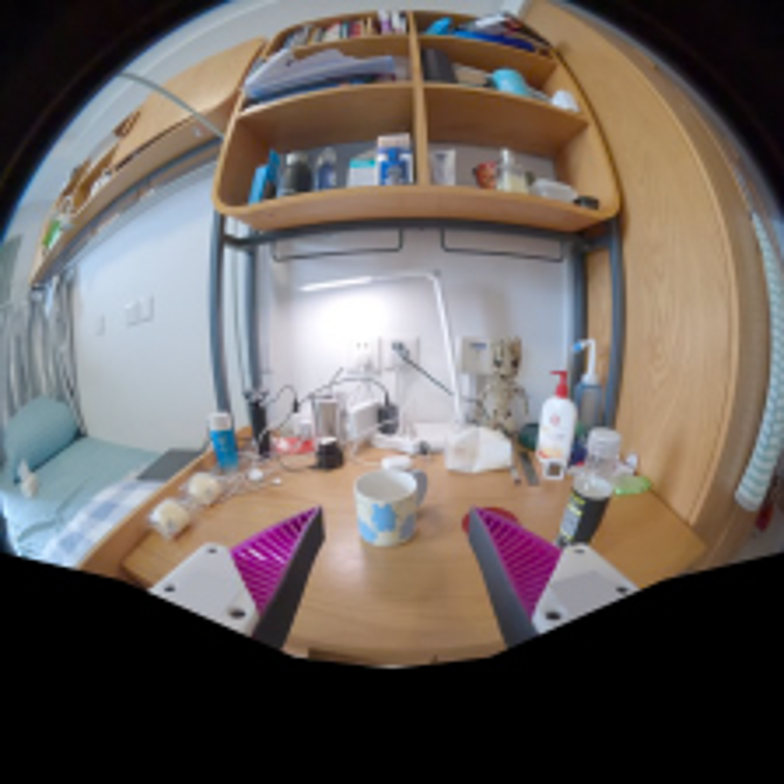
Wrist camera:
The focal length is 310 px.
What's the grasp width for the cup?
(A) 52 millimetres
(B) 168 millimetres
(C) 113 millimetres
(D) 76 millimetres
(D) 76 millimetres
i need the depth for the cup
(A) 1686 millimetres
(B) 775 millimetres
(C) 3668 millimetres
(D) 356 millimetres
(D) 356 millimetres
